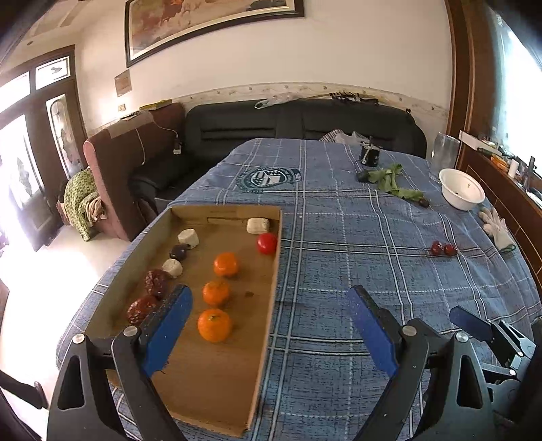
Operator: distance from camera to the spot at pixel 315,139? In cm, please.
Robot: Depth: 127.5 centimeters.
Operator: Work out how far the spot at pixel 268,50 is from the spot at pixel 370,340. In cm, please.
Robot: approx 180.3 centimeters
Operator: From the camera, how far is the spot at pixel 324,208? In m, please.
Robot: The spot at pixel 324,208 sits about 0.380 meters away.
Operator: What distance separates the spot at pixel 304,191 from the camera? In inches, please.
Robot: The spot at pixel 304,191 sits about 17.0 inches away.
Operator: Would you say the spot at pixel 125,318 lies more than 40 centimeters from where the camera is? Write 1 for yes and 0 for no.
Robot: 0
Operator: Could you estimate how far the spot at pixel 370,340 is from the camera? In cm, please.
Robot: Roughly 7.7 centimeters.
